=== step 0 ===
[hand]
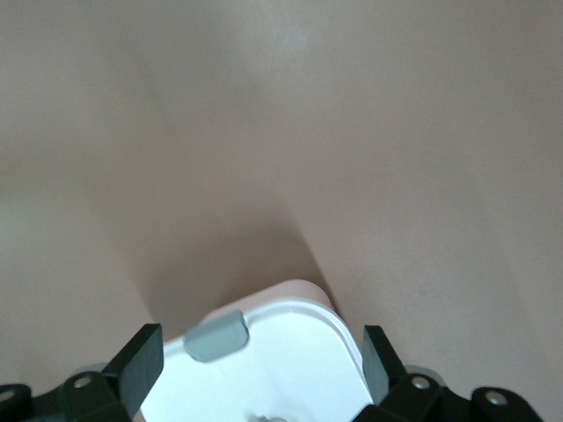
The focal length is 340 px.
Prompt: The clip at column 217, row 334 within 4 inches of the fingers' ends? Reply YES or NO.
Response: NO.

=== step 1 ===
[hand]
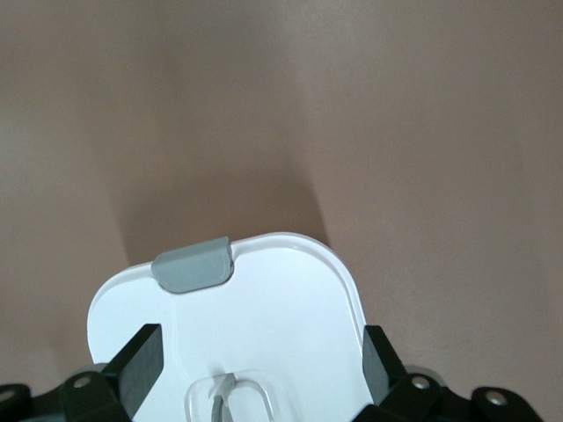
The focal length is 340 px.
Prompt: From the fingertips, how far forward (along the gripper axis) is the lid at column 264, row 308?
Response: Around 4.0 inches forward.

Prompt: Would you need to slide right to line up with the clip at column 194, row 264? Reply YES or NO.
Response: NO.

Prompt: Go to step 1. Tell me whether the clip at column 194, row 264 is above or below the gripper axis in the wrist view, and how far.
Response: Offset is 0.6 inches up.

